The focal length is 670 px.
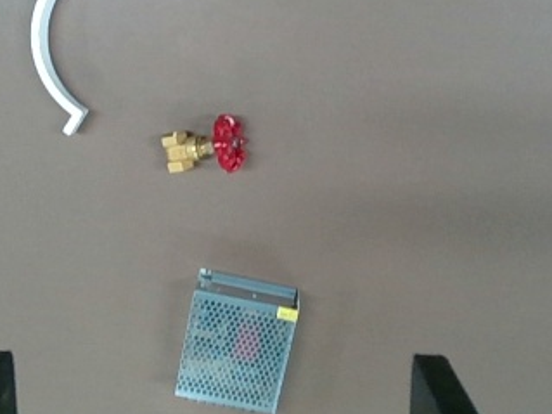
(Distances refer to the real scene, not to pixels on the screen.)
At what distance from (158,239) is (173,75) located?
0.160 metres

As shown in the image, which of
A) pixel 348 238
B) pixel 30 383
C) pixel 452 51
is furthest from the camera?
pixel 30 383

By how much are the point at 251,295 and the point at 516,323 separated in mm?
261

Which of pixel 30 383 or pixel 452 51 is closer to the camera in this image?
pixel 452 51

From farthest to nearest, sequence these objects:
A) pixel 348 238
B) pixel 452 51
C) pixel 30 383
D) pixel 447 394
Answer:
pixel 30 383 > pixel 348 238 > pixel 452 51 > pixel 447 394

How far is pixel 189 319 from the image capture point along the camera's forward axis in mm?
640

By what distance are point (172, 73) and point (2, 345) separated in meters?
0.328

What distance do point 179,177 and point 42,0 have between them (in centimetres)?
20.2

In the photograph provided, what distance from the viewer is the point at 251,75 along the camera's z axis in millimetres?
611

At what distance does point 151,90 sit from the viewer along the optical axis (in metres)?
0.615

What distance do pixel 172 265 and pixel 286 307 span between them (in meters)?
0.119

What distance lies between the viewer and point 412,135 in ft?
2.052

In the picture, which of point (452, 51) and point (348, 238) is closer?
point (452, 51)

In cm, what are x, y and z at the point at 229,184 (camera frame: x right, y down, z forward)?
(-4.5, -2.2, 63.9)

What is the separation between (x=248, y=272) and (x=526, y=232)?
10.59 inches

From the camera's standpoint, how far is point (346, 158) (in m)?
0.632

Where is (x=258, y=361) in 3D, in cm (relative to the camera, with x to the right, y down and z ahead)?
(-1.7, 14.4, 65.1)

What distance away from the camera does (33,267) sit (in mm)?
663

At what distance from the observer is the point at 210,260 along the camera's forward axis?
0.660 meters

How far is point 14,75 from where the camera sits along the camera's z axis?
0.612m

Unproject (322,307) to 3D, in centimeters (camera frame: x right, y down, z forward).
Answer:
(4.5, 9.7, 67.2)

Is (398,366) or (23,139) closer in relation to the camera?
(23,139)

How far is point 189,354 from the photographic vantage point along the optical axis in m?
0.650
